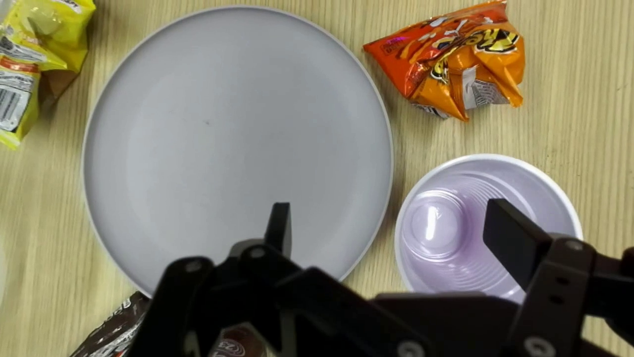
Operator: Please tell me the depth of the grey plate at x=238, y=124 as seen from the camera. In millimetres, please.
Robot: around 316mm
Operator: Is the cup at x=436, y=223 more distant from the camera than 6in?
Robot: yes
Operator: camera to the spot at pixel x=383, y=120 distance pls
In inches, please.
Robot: around 12in
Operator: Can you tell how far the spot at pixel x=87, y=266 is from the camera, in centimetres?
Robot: around 32cm
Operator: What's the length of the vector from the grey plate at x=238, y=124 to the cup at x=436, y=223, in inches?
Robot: around 7in
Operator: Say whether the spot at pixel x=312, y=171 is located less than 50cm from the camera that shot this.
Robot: yes
